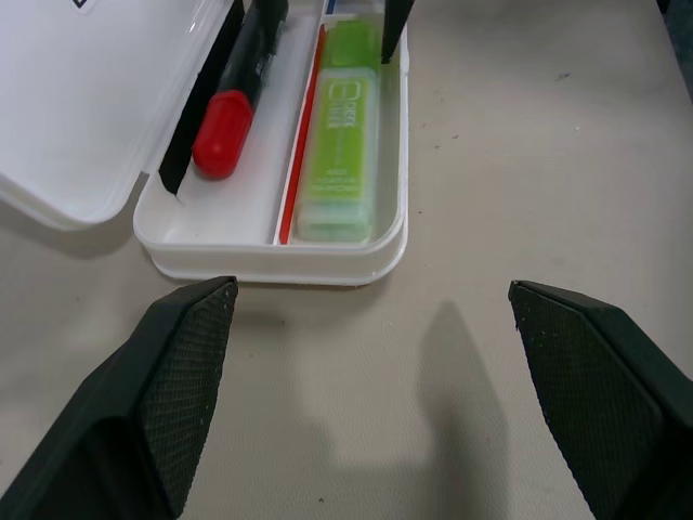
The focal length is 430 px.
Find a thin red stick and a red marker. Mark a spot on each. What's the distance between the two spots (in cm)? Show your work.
Thin red stick: at (300, 153), depth ≈ 15.4 cm
Red marker: at (221, 135), depth ≈ 15.8 cm
Offset across the image ≈ 3.1 cm
Depth offset = 15.8 - 15.4 = 0.4 cm
Total distance = sqrt(offset across the image^2 + depth offset^2) = sqrt(3.1^2 + 0.4^2) = 3.1 cm
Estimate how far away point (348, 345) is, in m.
0.135
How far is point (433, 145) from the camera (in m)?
0.177
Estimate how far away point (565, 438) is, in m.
0.079
